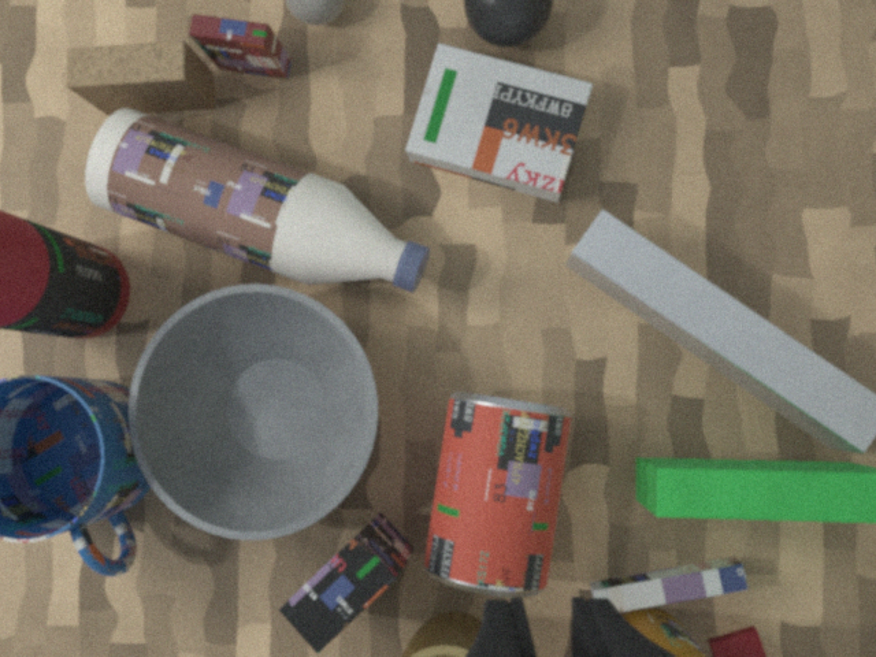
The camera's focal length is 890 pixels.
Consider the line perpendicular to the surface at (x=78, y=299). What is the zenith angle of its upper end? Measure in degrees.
roughly 90°
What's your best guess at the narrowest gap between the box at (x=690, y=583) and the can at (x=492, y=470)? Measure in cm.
roughly 3.0 centimetres
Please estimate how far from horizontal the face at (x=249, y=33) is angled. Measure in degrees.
roughly 1°
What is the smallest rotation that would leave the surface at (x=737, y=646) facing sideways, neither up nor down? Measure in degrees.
roughly 90°
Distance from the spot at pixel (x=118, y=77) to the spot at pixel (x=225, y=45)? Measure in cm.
roughly 6.9 centimetres
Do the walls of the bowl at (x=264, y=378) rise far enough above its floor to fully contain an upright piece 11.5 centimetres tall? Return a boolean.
false
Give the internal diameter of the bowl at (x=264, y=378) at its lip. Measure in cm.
roughly 14.1 centimetres
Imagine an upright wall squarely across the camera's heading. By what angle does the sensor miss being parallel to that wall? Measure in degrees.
roughly 84°
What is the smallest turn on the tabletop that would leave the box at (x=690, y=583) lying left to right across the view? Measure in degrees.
roughly 11°
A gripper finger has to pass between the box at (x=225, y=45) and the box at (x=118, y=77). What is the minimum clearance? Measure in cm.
roughly 0.4 centimetres
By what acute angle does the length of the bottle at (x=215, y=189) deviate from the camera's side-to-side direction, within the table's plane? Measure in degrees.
roughly 21°
